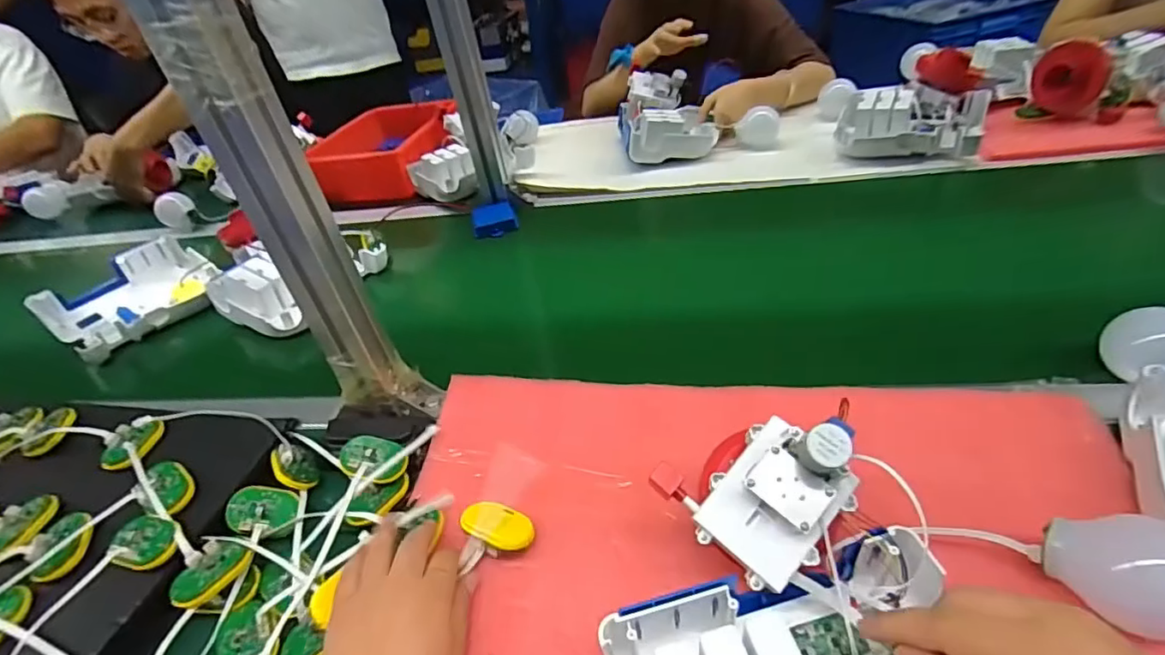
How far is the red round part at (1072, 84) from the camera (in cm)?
77.9
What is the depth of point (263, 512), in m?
0.441
